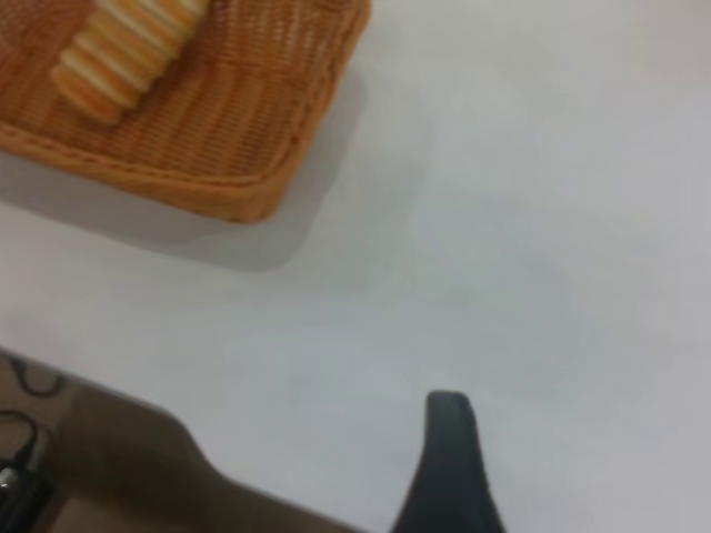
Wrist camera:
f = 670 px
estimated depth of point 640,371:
17 inches
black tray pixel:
not in view
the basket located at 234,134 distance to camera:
20 inches
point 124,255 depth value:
18 inches
